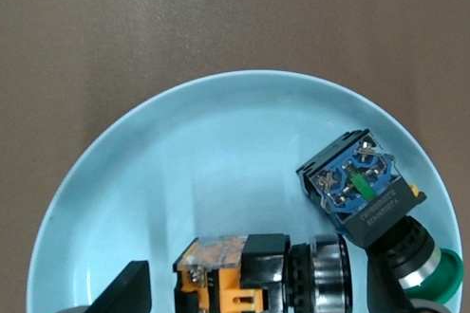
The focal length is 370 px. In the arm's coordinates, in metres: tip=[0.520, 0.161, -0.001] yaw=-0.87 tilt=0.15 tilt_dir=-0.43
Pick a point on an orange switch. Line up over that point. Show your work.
Orange switch: at (261, 283)
Where the gripper would land: (260, 267)
Gap right in the image ≈ -0.001 m
Gap up in the image ≈ 0.008 m (measured parallel to the ground, though from here the point appears below the landing spot)
Image right, in the arm's axes = (cos(yaw), sin(yaw)) = (cos(-0.87), sin(-0.87)) = (0.645, -0.764)
Image up, in the arm's axes = (-sin(yaw), cos(yaw)) = (0.764, 0.645)
Move = gap right · image right + gap up · image up = -0.001 · (0.645, -0.764) + 0.008 · (0.764, 0.645) = (0.005, 0.006) m
Target = tip + move = (0.520, 0.161) + (0.005, 0.006) = (0.525, 0.167) m
Length of the move = √(0.005² + 0.006²) = 0.008 m
Lined up before the move (within 0.02 m)? 0.008 < 0.02, so yes
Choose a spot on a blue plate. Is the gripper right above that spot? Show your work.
Blue plate: at (147, 181)
Where the gripper would land: (260, 267)
Gap right in the image ≈ -0.049 m
Gap up in the image ≈ 0.040 m
Image right, in the arm's axes = (cos(yaw), sin(yaw)) = (cos(-0.87), sin(-0.87)) = (0.645, -0.764)
Image up, in the arm's axes = (-sin(yaw), cos(yaw)) = (0.764, 0.645)
Move = gap right · image right + gap up · image up = -0.049 · (0.645, -0.764) + 0.040 · (0.764, 0.645) = (-0.001, 0.063) m
Target = tip + move = (0.520, 0.161) + (-0.001, 0.063) = (0.519, 0.224) m
Length of the move = √((-0.001)² + 0.063²) = 0.063 m
Lined up (within 0.02 m)? 0.063 ≥ 0.02, so no
